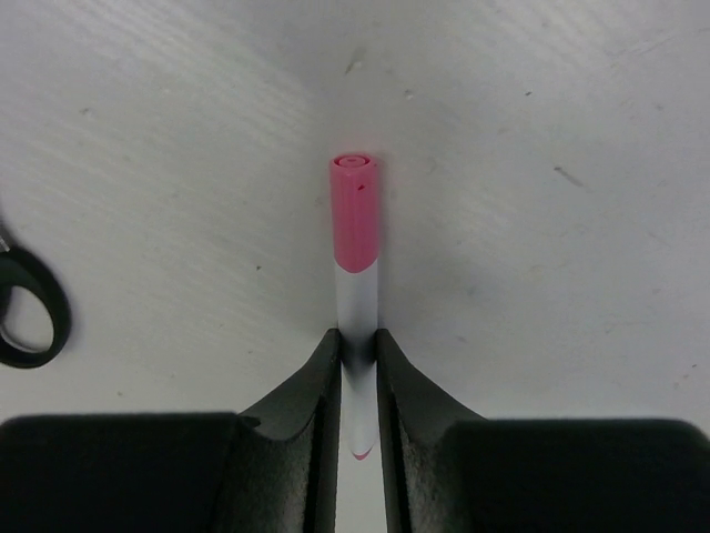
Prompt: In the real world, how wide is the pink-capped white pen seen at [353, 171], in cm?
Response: I'd estimate 1.2 cm.

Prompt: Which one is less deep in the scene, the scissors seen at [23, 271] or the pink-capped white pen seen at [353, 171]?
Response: the pink-capped white pen

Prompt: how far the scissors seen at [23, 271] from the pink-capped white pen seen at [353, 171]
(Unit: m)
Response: Best guess: 0.114 m.

